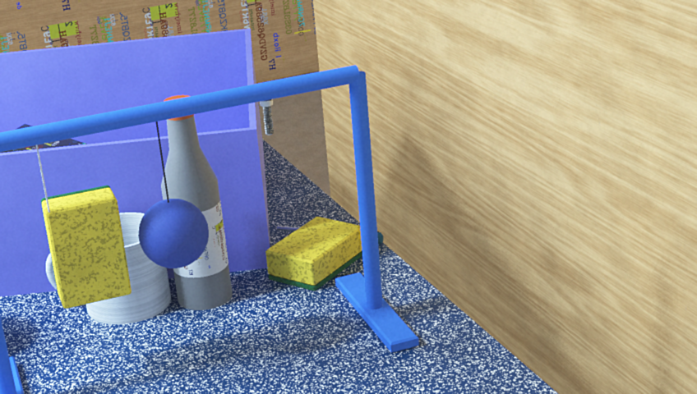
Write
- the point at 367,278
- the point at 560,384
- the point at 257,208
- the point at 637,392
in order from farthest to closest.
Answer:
1. the point at 560,384
2. the point at 637,392
3. the point at 257,208
4. the point at 367,278

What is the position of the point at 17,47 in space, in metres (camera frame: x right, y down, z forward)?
(-1.131, -0.513, 4.333)

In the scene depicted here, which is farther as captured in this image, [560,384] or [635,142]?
[560,384]

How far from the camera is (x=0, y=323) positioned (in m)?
1.18

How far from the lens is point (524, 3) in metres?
1.58

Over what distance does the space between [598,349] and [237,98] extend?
26.30 inches

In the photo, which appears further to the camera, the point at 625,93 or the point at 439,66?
the point at 439,66

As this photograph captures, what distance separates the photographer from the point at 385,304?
1.33 metres

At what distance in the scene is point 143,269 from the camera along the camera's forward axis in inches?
52.79

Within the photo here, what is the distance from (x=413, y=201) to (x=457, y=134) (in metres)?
0.24

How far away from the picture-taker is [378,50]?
80.24 inches

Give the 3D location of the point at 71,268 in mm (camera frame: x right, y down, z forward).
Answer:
(-260, 67, 1188)

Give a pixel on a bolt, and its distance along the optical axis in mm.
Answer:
(267, 116), 1207 mm

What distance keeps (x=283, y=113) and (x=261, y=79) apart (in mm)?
375

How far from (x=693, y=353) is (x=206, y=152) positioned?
0.59 meters

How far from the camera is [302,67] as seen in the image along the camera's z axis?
4791mm

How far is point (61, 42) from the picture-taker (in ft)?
14.39

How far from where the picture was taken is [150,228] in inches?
46.80
